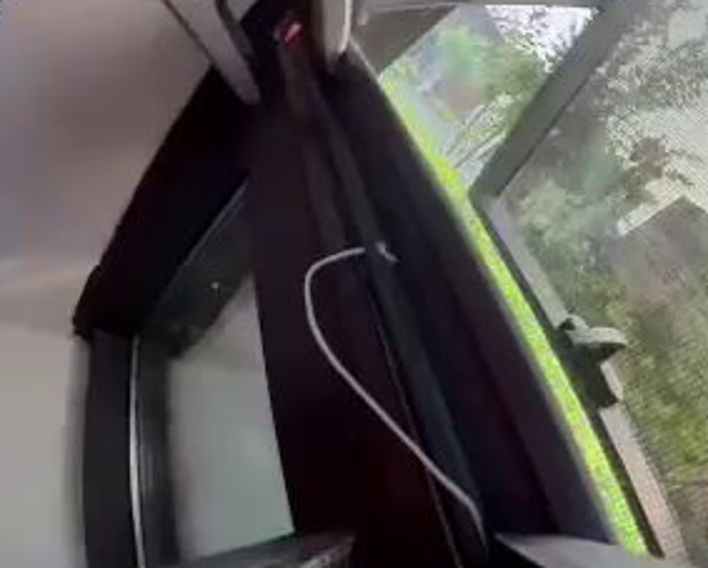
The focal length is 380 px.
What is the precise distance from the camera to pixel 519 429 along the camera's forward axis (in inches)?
3.49

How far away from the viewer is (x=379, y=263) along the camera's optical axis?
129 millimetres

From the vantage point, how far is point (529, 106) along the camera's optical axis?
19.83 inches

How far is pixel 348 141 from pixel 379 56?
0.35 meters

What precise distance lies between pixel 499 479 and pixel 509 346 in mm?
37

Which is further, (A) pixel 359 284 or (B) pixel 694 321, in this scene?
(B) pixel 694 321

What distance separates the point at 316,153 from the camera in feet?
0.56

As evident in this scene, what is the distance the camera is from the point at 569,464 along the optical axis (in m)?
0.08

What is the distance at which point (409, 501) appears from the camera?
0.09 meters

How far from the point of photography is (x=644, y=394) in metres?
0.33

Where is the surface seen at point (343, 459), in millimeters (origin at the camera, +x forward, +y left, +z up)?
(110, 4, -54)

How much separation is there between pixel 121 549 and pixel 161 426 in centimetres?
22.5

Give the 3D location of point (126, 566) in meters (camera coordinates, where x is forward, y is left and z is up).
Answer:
(0.482, 0.390, -0.432)

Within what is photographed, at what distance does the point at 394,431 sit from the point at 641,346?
0.40 metres

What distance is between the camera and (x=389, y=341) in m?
0.12

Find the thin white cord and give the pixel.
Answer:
(386, 419)

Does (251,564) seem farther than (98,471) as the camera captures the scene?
No
